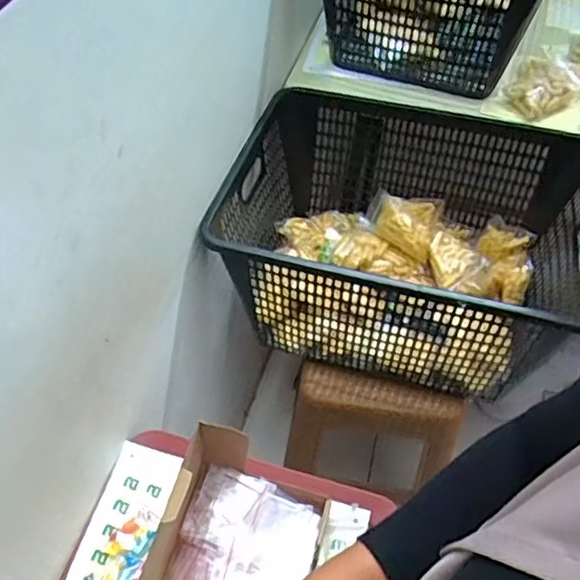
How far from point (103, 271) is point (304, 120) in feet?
1.898

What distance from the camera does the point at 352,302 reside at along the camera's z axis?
2.735 ft

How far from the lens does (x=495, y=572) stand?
0.269 meters

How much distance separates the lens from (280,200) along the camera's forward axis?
1.101m

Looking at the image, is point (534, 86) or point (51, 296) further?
point (534, 86)

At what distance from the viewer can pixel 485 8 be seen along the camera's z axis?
3.101 feet

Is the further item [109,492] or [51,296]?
[109,492]

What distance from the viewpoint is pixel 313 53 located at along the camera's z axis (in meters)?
1.101

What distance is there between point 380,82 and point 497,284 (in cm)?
41.4

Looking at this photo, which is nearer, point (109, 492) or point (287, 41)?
point (109, 492)

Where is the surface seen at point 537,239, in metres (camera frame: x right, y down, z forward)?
(0.423, -0.086, 1.022)

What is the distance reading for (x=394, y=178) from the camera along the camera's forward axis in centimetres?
109.9

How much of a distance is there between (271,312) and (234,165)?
233mm

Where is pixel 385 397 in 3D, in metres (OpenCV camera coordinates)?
(0.159, 0.179, 1.000)

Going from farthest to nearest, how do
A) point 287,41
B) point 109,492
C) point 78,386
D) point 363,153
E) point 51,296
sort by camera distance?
point 363,153, point 287,41, point 109,492, point 78,386, point 51,296

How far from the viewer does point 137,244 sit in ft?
2.161

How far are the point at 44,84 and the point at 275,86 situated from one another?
0.598 meters

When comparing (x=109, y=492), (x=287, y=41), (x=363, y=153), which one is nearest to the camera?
(x=109, y=492)

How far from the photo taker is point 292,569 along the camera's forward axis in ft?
2.116

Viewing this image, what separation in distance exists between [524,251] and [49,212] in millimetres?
812

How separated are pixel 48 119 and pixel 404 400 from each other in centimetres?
72.4

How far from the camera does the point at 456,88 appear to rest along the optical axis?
1039mm

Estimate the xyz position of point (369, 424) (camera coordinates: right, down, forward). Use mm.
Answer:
(135, 229, 1018)
